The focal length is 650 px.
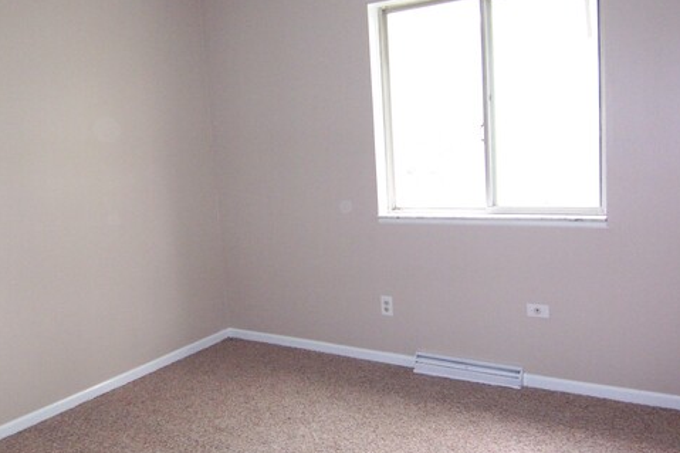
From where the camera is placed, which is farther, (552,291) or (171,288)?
(171,288)

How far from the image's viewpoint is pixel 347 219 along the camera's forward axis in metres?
3.95

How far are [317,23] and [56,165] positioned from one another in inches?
66.7

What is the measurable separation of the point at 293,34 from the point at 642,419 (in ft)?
9.22

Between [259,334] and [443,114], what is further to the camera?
[259,334]

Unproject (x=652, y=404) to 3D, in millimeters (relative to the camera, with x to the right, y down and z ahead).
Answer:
(1490, 848, 3127)

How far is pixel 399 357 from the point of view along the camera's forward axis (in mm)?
3877

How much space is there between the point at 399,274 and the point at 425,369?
565 millimetres

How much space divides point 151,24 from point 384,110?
1512mm

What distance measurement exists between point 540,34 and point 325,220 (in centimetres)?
161

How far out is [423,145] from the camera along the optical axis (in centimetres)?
382

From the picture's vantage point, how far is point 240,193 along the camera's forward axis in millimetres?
4348

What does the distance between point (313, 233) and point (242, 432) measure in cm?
142

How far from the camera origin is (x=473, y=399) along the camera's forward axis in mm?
3315

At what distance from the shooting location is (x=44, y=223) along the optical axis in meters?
3.33

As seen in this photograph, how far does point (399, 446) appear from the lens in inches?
112

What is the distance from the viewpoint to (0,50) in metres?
3.13

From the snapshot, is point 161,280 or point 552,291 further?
point 161,280

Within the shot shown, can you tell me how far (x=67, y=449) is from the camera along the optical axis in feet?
9.77

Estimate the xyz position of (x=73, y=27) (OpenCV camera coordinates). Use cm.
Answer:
(-144, -107, 346)

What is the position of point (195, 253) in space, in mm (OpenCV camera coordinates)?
(-967, 180, 4288)
